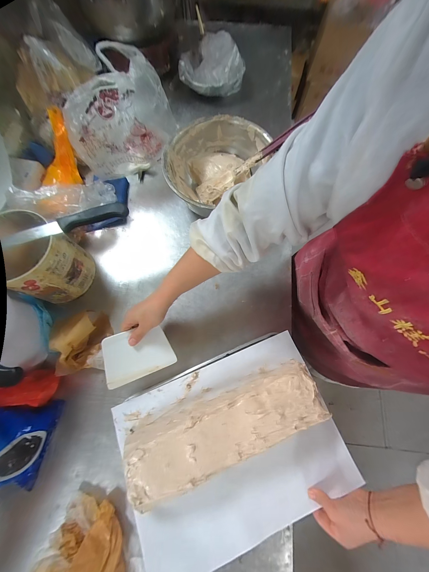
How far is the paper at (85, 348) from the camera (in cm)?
44.2
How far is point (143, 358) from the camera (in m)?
0.407
